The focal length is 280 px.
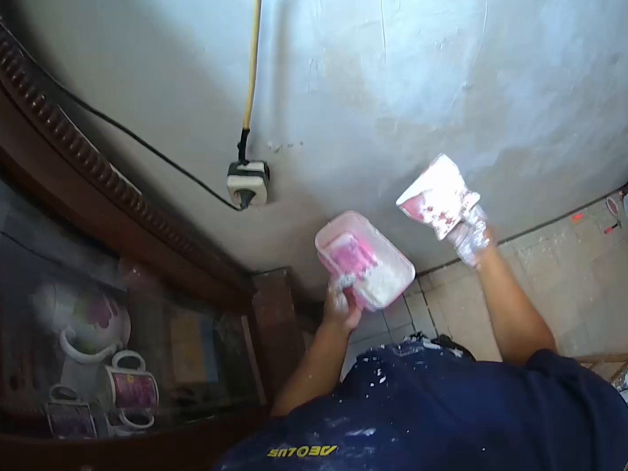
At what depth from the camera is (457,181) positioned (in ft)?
1.406

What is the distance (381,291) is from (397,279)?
0.160 ft

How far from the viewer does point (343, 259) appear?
57.5 cm

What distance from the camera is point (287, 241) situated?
0.790 meters

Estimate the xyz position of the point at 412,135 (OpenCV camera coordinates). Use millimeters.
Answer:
(193, -202, 496)

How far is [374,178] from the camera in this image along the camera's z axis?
604mm

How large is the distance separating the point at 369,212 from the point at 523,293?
45.1 centimetres

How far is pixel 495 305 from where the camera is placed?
37.0 centimetres

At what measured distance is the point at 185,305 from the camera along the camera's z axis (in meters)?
0.487

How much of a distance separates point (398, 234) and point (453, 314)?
0.758 meters

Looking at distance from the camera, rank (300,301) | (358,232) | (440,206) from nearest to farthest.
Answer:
(440,206) < (358,232) < (300,301)

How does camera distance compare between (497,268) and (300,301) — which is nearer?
(497,268)

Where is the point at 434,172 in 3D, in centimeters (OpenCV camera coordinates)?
(20.9, -11.1, 43.7)

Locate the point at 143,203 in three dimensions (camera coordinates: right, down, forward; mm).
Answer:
(-283, -53, 387)

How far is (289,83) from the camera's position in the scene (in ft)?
1.176

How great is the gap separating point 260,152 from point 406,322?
1184 millimetres

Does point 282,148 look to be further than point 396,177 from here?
No

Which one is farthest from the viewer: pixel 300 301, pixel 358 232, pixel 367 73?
pixel 300 301

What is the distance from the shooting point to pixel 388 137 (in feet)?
1.604

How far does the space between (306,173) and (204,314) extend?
1.215 feet

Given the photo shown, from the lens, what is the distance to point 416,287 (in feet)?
4.665

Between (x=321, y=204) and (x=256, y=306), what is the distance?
367 millimetres

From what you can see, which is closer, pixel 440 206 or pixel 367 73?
pixel 367 73
